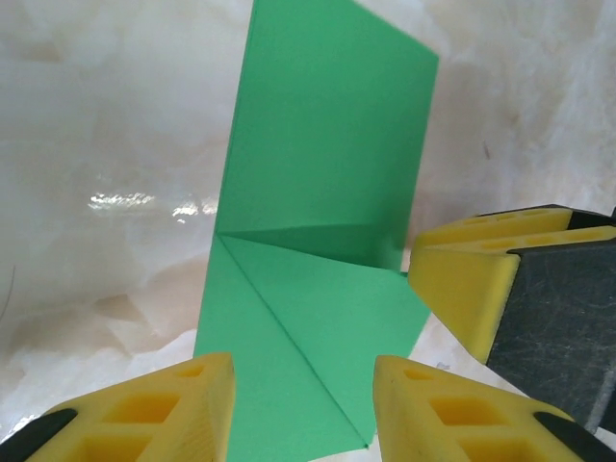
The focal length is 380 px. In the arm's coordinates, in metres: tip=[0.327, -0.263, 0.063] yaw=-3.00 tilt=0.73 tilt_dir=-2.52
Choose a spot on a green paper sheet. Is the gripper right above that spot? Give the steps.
Green paper sheet: at (309, 297)
Where the gripper would land: (219, 317)
Offset right in the picture ≈ 0.038 m
Offset up in the picture ≈ 0.001 m
Picture right, in the arm's axes = (cos(yaw), sin(yaw)) = (cos(-3.00), sin(-3.00)) = (-0.990, -0.141)
Picture up, in the arm's axes = (-sin(yaw), cos(yaw)) = (0.141, -0.990)
Move = offset right × picture right + offset up × picture up = 0.038 × (-0.990, -0.141) + 0.001 × (0.141, -0.990) = (-0.037, -0.006) m
Goal = tip + move = (0.327, -0.263) + (-0.037, -0.006) = (0.290, -0.269) m
Distance to move = √((-0.037)² + (-0.006)²) = 0.037 m
Lined up (within 0.02 m)? 0.037 ≥ 0.02, so no
